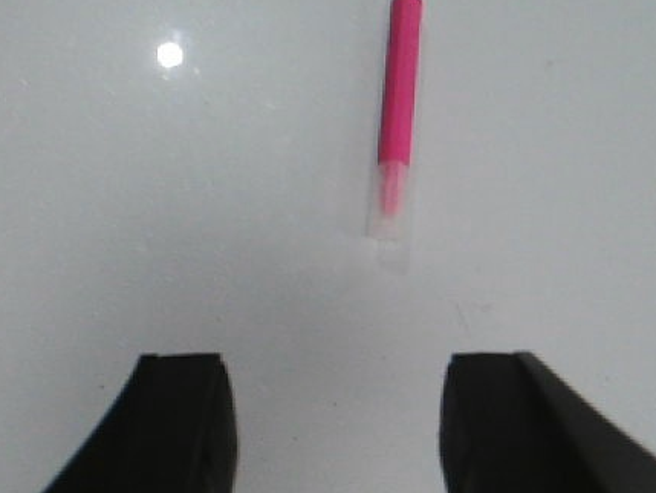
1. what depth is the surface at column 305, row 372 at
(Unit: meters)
Around 0.33 m.
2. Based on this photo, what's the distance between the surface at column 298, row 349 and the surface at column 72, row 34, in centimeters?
I'd say 20 cm.
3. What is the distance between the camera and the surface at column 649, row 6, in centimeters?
I'd say 38 cm.
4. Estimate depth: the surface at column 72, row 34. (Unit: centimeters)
Roughly 38 cm.
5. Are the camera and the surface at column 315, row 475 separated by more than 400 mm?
no
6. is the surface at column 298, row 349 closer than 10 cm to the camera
no
